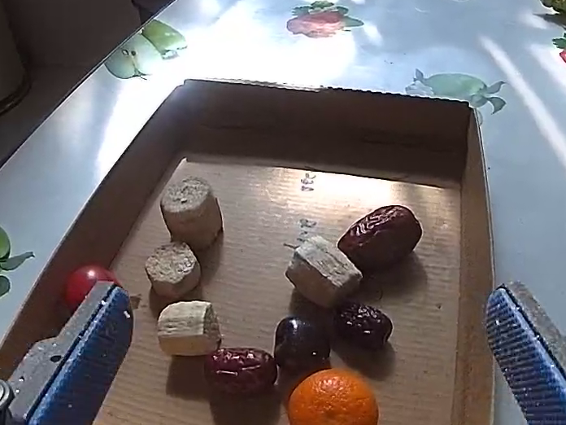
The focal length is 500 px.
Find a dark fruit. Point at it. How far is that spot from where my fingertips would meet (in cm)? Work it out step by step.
Where the fingertips would meet: at (309, 278), depth ≈ 13.1 cm
Dark fruit: at (359, 325), depth ≈ 21.6 cm
Ahead = object depth - fingertip depth = 21.6 - 13.1 = 8.5 cm
Right of the fingertips ≈ 2.2 cm
Down from the fingertips ≈ 4.5 cm
Straight-line distance = √(ahead² + right² + down²) = √(8.5² + 2.2² + 4.5²) = 9.9 cm
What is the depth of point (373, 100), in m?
0.321
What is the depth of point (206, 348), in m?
0.210
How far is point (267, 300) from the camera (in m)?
0.246
